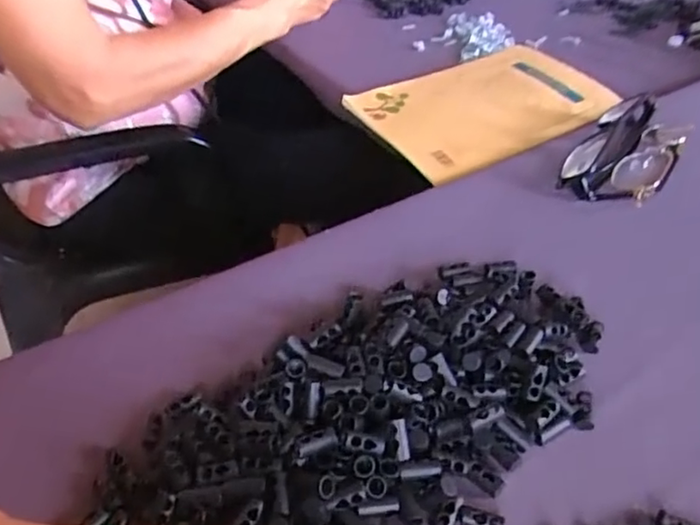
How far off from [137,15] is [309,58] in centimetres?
17.7

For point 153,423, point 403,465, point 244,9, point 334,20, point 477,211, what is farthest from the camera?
point 334,20

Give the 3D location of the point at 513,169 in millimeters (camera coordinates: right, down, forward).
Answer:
(123, -70, 471)

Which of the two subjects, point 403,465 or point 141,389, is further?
point 141,389

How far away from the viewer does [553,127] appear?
533 millimetres

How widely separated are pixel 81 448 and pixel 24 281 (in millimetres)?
481

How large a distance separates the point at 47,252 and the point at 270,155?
10.94 inches

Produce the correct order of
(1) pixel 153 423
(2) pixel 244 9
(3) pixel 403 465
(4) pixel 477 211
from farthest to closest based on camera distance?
1. (2) pixel 244 9
2. (4) pixel 477 211
3. (1) pixel 153 423
4. (3) pixel 403 465

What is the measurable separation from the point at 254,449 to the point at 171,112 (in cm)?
48.6

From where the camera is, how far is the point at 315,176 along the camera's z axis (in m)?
0.726

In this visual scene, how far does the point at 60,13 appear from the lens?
1.559 ft

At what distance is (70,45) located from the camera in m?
0.487

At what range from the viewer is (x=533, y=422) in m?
0.300

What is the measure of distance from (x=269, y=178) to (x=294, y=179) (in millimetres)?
29

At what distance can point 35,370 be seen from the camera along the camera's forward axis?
0.323 metres

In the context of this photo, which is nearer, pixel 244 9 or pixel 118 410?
pixel 118 410

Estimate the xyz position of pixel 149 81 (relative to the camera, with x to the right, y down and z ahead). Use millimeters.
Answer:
(-172, -156, 537)

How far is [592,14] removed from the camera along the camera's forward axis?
74.7 centimetres

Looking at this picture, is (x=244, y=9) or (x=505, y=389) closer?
(x=505, y=389)

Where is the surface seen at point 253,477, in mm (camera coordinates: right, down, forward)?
(-42, 94, 275)

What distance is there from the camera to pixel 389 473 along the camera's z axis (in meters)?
0.277

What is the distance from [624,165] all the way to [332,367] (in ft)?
0.935

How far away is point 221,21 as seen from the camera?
0.591 metres
